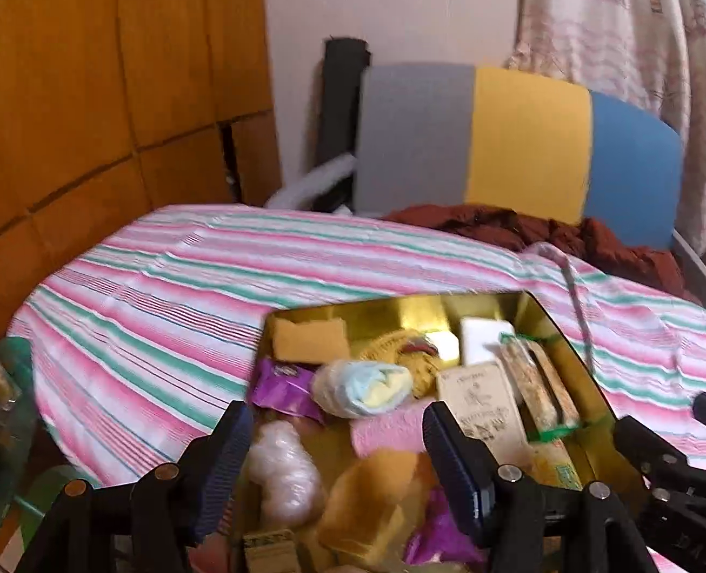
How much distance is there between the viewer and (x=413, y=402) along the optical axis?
0.732 ft

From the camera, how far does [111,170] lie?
68.8 centimetres

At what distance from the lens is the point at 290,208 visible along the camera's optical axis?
76.8 centimetres

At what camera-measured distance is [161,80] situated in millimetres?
752

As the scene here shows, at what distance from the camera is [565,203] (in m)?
0.83

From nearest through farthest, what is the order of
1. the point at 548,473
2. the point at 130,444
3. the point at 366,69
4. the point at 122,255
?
the point at 548,473 → the point at 130,444 → the point at 122,255 → the point at 366,69

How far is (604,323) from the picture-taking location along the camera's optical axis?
34.2 centimetres

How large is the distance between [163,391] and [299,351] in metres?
0.16

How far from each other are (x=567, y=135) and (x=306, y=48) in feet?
3.50

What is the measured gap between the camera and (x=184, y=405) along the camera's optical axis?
27.1cm

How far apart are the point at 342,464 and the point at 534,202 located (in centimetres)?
94.9

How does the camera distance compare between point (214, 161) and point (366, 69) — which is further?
point (214, 161)

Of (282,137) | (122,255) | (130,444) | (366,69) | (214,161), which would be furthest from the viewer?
(282,137)

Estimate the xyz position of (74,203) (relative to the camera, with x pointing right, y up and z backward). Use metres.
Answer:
(-0.690, 0.231, -0.600)

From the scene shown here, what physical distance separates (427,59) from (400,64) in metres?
0.19

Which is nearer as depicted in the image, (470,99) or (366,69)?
(470,99)

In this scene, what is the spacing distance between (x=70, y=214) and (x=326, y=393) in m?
0.82

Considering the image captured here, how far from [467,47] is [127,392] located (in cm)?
135.2

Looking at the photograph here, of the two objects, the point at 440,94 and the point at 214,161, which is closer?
the point at 440,94

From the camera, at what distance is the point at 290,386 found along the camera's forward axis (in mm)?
249

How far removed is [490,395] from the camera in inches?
7.74

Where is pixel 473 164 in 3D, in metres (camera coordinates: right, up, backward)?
(0.367, 0.376, -0.919)

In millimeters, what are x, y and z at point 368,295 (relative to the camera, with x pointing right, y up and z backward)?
(19, -11, -404)
